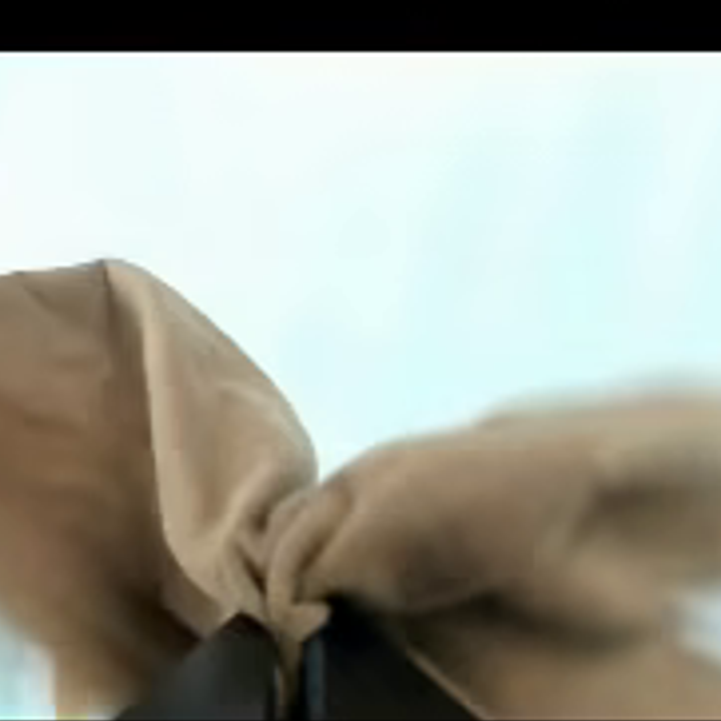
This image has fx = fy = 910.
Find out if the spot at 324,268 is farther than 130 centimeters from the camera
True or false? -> false
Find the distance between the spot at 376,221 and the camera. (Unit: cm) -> Roughly 59.4 centimeters from the viewpoint.
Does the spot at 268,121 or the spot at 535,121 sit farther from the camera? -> The spot at 268,121.
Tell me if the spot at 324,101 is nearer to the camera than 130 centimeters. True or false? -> true
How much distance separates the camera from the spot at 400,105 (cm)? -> I'd estimate 59.4 centimeters.
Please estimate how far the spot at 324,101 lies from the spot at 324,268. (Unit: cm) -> Looks like 11.3 centimeters.
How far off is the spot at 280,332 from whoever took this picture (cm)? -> Its depth is about 61.7 centimeters.
